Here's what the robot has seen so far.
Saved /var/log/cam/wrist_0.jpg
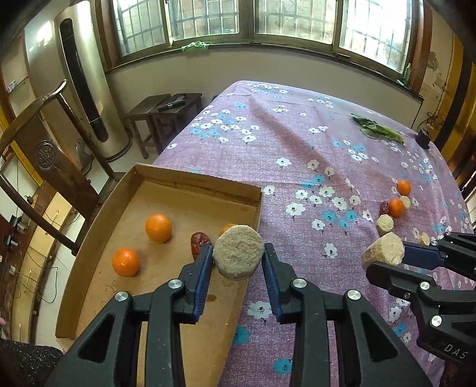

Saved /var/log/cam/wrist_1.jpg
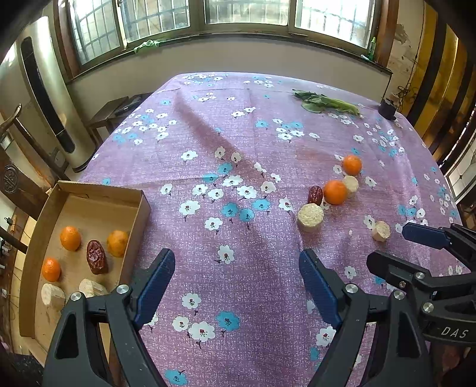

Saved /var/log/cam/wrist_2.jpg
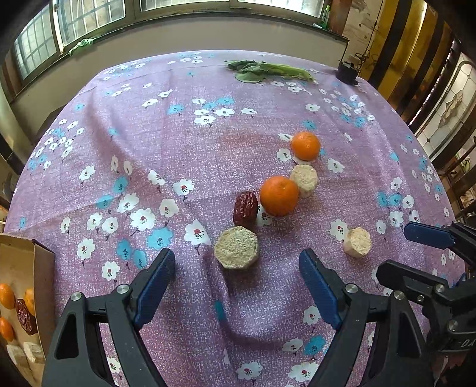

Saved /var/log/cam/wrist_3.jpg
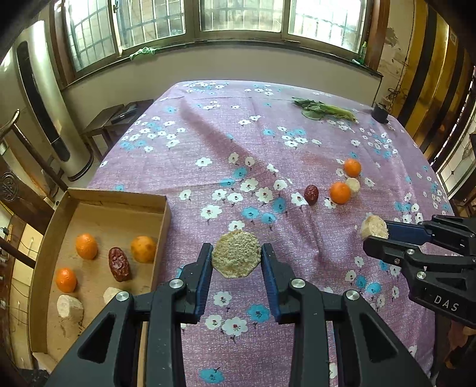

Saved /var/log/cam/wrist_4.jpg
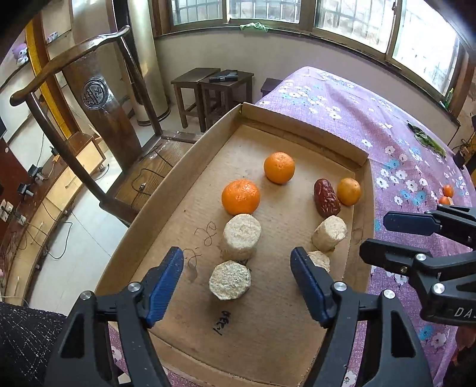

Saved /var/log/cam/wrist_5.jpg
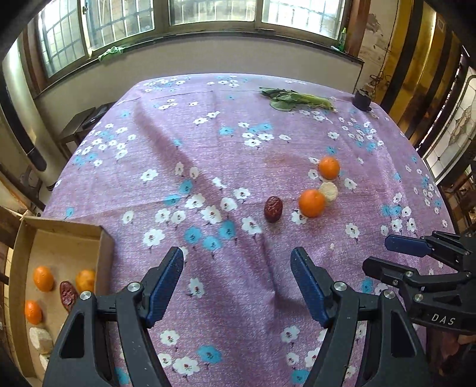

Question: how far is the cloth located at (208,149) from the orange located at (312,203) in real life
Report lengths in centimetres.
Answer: Roughly 17.8 centimeters.

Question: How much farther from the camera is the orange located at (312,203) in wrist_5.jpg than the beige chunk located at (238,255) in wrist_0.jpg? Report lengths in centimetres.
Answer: 10.1 centimeters.

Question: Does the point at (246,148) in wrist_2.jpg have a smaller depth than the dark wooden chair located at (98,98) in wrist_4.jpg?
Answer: Yes.

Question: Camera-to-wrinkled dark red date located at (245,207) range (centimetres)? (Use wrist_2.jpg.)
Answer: Roughly 14.6 centimeters.

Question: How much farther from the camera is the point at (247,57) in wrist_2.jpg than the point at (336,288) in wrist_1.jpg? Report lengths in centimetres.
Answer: 29.1 centimeters.

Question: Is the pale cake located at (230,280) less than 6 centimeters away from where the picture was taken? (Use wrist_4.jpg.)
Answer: No.

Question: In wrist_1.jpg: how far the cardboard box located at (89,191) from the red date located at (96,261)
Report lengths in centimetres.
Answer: Roughly 11.8 centimeters.

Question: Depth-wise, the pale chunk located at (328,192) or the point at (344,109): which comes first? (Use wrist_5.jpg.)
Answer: The pale chunk located at (328,192).

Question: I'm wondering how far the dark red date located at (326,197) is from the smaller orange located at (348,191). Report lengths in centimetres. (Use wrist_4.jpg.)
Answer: Roughly 3.7 centimeters.

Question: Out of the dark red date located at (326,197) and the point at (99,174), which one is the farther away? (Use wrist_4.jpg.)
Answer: The point at (99,174).

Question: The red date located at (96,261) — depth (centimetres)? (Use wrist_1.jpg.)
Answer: Roughly 16.1 centimeters.

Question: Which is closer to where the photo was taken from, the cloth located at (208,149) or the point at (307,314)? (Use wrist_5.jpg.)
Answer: The point at (307,314).

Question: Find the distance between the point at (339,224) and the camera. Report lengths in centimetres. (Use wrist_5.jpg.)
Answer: Roughly 21.6 centimeters.

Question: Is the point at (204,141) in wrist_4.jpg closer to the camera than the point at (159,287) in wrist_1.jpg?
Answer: No.

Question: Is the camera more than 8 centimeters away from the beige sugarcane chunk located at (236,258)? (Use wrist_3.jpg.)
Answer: Yes.

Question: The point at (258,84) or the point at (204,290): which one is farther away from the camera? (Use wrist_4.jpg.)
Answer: The point at (258,84).

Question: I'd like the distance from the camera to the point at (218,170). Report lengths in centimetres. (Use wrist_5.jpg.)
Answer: Roughly 25.8 centimeters.

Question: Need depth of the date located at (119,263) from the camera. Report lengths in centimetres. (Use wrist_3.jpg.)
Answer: Roughly 17.4 centimeters.

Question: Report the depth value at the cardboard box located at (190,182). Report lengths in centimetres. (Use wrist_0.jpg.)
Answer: Roughly 25.2 centimeters.

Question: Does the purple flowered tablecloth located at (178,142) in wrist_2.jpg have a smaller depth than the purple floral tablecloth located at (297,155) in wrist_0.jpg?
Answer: Yes.

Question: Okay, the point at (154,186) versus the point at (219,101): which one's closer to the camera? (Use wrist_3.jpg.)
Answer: The point at (154,186).

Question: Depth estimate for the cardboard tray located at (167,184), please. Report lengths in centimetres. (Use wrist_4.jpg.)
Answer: Roughly 16.6 centimeters.

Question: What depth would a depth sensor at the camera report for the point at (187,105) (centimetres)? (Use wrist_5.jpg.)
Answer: Roughly 36.4 centimeters.

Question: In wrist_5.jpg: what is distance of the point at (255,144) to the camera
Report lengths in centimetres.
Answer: Roughly 28.7 centimeters.

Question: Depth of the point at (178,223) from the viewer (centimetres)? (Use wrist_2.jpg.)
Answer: Roughly 14.2 centimeters.

